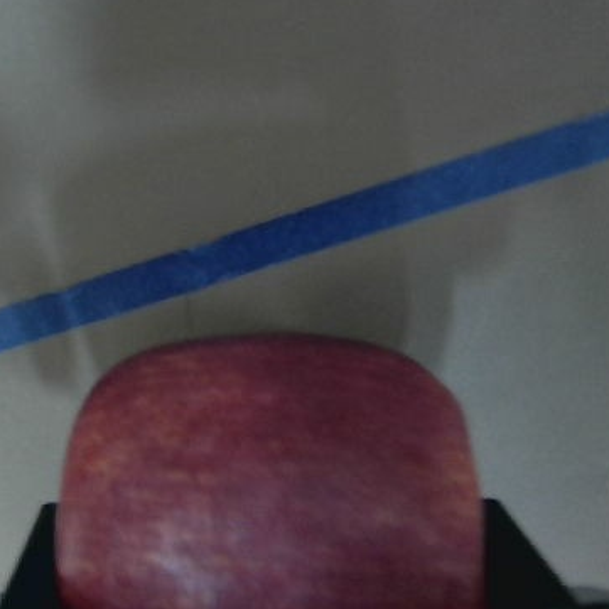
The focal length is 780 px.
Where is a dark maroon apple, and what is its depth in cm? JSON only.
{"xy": [270, 491], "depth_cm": 12.1}
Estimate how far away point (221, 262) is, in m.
0.168
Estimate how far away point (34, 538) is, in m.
0.135
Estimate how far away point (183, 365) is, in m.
0.137
